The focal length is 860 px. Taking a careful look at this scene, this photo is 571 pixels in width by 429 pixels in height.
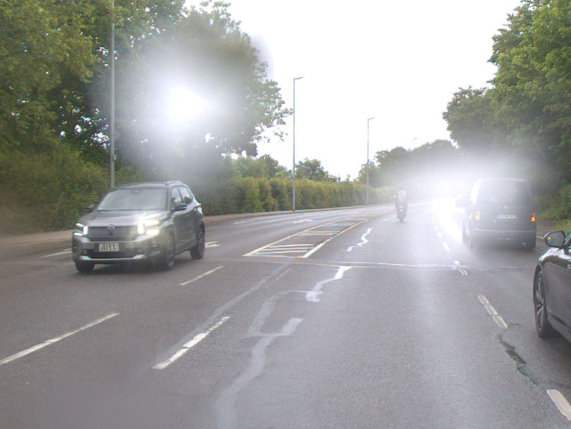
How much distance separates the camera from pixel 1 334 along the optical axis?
30.9 feet

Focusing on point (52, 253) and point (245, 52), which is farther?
point (245, 52)

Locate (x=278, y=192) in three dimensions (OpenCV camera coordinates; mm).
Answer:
(-577, -1667, 70177)

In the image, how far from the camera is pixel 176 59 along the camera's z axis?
41251 millimetres

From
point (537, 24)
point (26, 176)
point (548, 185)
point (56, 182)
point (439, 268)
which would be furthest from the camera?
point (548, 185)

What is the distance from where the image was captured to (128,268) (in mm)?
15896

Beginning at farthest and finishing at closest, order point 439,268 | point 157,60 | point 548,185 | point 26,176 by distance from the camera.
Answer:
point 548,185 → point 157,60 → point 26,176 → point 439,268

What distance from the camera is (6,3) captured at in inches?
958

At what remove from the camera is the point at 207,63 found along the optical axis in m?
49.3

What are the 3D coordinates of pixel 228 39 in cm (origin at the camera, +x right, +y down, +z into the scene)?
(-344, -1011, 5250)

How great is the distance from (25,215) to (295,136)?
138 feet

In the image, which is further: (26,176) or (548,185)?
(548,185)

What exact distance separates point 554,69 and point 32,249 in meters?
22.3

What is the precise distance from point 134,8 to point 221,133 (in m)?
12.5

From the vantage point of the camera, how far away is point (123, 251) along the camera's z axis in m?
16.1

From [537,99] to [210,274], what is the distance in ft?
83.2

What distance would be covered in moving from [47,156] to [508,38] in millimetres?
24960

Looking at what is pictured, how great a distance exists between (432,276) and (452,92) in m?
58.0

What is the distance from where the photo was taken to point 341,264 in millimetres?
17390

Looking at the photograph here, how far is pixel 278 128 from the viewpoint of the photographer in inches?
2219

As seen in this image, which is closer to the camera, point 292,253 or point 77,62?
point 292,253

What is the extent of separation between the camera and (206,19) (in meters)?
51.6

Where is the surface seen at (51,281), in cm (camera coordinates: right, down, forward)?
(-400, 109, 1517)
